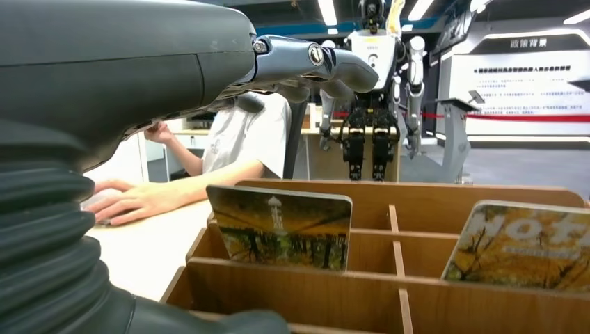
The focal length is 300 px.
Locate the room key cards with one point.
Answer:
(282, 227)

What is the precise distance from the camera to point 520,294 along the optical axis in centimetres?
10.7
